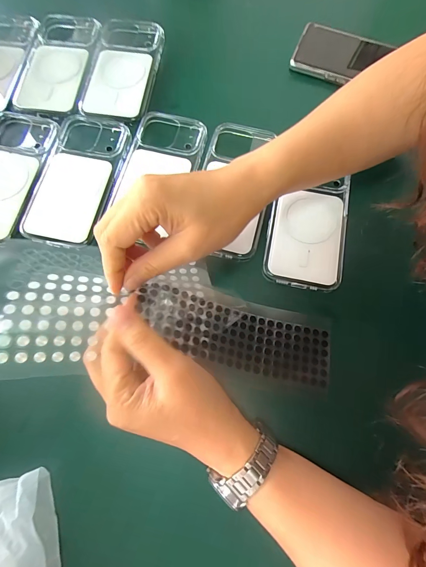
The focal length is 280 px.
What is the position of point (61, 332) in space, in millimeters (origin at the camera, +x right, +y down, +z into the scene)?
(-105, 34, 198)

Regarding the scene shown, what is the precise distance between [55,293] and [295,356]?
20.1 centimetres

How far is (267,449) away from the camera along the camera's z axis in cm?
19.4

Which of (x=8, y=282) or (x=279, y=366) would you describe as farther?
(x=279, y=366)

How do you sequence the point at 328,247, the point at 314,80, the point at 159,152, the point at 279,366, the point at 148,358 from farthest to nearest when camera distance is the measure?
1. the point at 314,80
2. the point at 159,152
3. the point at 328,247
4. the point at 279,366
5. the point at 148,358

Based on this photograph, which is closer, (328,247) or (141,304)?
(141,304)

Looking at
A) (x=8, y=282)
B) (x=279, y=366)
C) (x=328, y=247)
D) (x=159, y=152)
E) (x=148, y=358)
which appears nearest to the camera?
(x=148, y=358)

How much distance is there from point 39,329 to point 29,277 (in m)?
0.045

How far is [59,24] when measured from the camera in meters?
0.364

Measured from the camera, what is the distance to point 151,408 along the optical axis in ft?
0.584

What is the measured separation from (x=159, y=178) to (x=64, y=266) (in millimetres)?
114

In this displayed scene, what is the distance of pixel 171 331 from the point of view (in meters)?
0.215

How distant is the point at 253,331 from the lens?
25.4cm

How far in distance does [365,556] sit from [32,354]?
0.241m

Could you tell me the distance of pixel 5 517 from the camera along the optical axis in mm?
198

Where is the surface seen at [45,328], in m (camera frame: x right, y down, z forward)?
(-0.115, 0.031, 0.195)

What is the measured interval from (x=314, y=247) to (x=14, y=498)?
0.315 m

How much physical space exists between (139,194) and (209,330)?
12.0cm

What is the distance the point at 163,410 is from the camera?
0.179 m

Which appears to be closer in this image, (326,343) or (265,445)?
(265,445)

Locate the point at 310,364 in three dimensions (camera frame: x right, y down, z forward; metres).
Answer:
(0.085, 0.071, 0.249)

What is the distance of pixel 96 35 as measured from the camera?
349mm

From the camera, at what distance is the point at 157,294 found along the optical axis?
22.0cm
